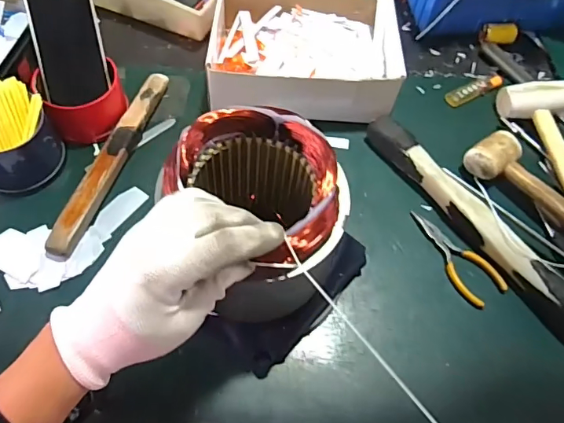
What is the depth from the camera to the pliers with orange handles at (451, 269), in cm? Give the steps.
Edge pixels: (410, 213), (484, 307)
Real span parallel to the image plane ≈ 13.1 cm
Span in pixels = √((484 − 410)² + (307 − 213)²) = 120 px
Focal length ≈ 450 px
Distance from the camera = focal length × real span ÷ span in pixels = 450 × 13.1 ÷ 120 = 49.1 cm
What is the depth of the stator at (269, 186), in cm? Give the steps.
Edge pixels: (252, 107), (252, 323)
Real span parallel to the image plane ≈ 19.3 cm
Span in pixels = 323 − 107 = 216 px
Distance from the camera = focal length × real span ÷ span in pixels = 450 × 19.3 ÷ 216 = 40.2 cm
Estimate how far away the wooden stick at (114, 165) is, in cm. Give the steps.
Edge pixels: (162, 73), (52, 257)
Real span parallel to the image plane ≈ 25.7 cm
Span in pixels = √((162 − 52)² + (257 − 73)²) = 214 px
Distance from the camera = focal length × real span ÷ span in pixels = 450 × 25.7 ÷ 214 = 54.0 cm
